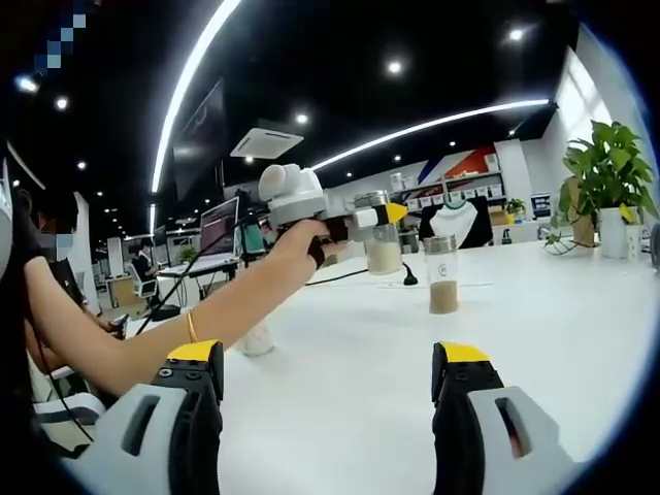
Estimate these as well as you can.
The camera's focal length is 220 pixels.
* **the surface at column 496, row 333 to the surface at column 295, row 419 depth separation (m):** 0.05
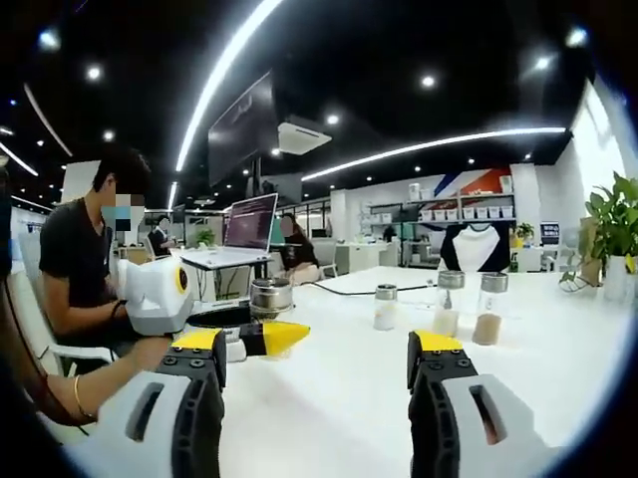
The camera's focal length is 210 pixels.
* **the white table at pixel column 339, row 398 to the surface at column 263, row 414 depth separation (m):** 0.03
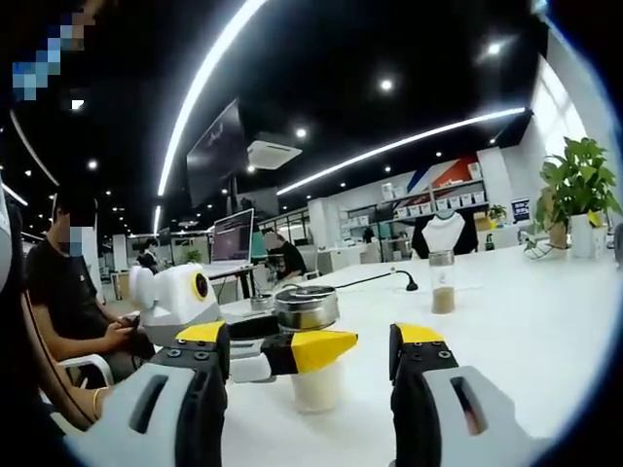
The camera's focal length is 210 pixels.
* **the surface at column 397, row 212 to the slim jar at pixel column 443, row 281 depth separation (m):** 4.84
